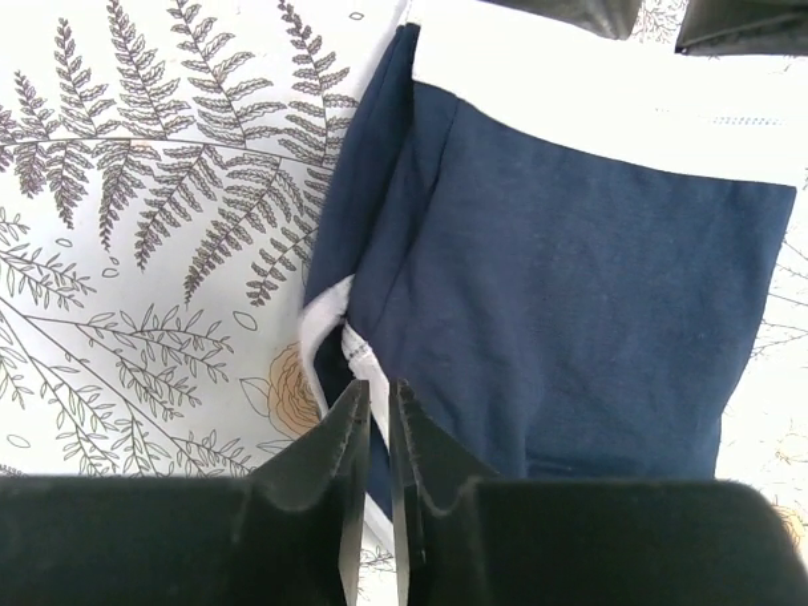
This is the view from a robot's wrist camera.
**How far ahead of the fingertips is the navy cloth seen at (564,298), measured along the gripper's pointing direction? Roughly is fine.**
Close to 4 cm.

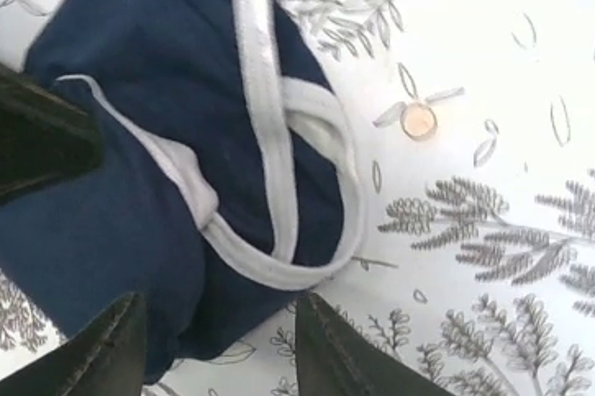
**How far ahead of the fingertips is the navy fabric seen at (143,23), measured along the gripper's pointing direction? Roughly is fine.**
Close to 8 cm.

